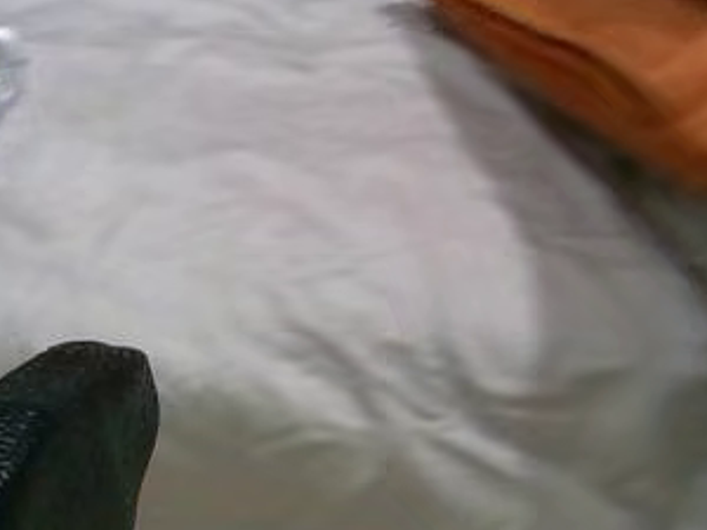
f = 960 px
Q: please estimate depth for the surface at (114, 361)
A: Somewhere near 9.5 cm.
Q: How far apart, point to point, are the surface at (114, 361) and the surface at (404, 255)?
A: I'd say 45.5 cm.
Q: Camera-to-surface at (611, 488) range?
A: About 51.4 cm.
